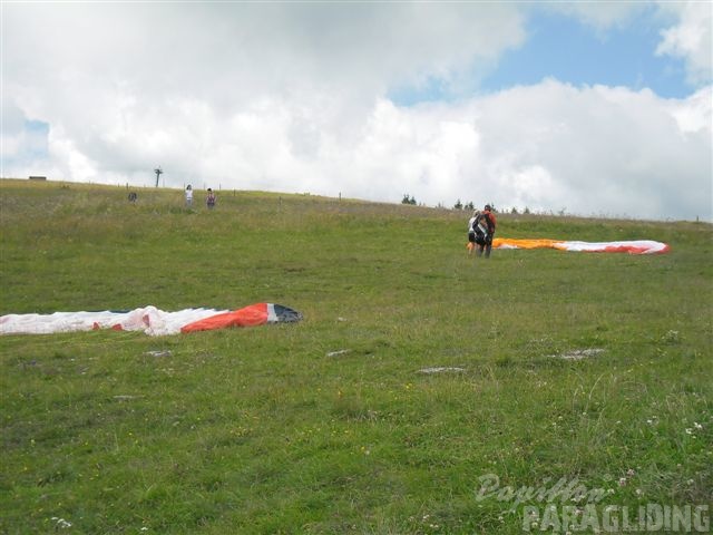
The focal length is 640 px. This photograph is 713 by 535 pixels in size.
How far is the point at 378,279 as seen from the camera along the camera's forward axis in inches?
884

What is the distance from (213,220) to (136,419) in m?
27.2

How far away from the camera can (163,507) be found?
262 inches

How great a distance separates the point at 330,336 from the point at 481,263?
13.0m

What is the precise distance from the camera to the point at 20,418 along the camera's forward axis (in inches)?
372

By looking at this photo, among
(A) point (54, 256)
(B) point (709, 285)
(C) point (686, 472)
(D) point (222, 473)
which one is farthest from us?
(A) point (54, 256)

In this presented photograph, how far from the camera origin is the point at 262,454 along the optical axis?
7410mm

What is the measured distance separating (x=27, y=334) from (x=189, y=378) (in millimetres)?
7148

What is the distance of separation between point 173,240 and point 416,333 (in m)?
21.6

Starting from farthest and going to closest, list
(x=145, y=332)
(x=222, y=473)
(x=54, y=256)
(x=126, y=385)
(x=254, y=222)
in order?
(x=254, y=222) > (x=54, y=256) > (x=145, y=332) > (x=126, y=385) > (x=222, y=473)

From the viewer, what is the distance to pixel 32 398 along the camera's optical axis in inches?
400

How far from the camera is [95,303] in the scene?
63.6 feet

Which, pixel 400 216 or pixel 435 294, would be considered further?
pixel 400 216

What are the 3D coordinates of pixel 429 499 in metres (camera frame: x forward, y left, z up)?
(5.93, -0.67, -2.15)

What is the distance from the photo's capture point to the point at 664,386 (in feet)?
26.1

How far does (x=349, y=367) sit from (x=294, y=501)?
433 centimetres

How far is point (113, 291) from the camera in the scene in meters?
21.0

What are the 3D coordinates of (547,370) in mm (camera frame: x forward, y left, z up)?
(9391, -2794, -1507)

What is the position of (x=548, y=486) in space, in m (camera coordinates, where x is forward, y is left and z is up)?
(5.81, -1.74, -1.98)

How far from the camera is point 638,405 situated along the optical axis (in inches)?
282

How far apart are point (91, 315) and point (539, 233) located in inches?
983

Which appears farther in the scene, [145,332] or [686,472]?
[145,332]

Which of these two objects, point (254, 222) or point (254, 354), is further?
point (254, 222)
